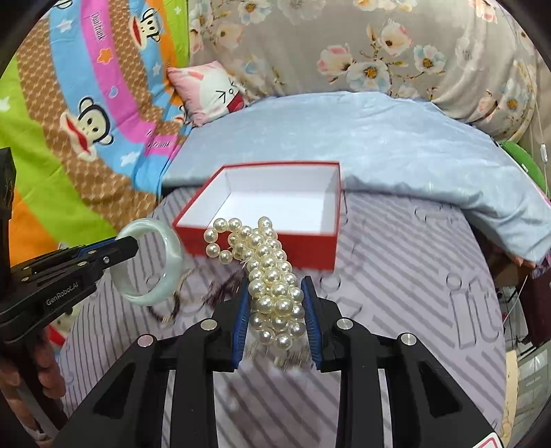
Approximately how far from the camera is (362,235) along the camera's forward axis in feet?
0.971

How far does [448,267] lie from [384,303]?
0.117 metres

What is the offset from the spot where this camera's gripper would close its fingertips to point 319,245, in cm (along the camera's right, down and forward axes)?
(4.7, -2.1, 10.7)

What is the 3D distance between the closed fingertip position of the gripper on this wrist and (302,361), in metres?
0.115

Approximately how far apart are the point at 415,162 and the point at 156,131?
2.629ft

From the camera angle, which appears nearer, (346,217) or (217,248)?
(217,248)

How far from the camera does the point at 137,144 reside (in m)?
0.521

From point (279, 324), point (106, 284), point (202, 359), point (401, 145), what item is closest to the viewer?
point (202, 359)

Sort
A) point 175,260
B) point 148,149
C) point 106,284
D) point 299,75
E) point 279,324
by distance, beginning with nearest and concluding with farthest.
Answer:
point 279,324
point 175,260
point 106,284
point 148,149
point 299,75

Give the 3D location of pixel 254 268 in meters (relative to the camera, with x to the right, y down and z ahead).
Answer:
(-0.012, 0.020, 0.115)

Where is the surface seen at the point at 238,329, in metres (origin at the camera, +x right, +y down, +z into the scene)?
(-0.015, 0.037, 0.075)

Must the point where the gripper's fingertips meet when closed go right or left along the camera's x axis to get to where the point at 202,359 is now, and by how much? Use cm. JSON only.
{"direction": "left", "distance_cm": 2.5}

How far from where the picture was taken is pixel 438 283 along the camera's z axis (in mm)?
212

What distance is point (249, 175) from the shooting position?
1.330 feet

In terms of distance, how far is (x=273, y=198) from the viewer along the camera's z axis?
400 millimetres

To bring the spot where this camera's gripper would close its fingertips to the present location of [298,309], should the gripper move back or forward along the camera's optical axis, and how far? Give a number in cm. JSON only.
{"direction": "back", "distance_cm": 2.3}

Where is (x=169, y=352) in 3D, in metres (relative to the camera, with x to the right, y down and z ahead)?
(-0.040, 0.045, 0.062)

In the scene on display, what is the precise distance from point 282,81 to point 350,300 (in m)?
1.099

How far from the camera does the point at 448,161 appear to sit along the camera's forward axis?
0.371 meters

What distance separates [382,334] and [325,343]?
17.0 cm

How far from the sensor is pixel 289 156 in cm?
45.1

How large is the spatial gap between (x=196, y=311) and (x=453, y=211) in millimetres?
460

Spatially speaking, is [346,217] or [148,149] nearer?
[346,217]

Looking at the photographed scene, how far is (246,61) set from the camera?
2.769 ft

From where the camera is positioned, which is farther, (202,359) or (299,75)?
(299,75)

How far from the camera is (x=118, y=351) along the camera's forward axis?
0.671 ft
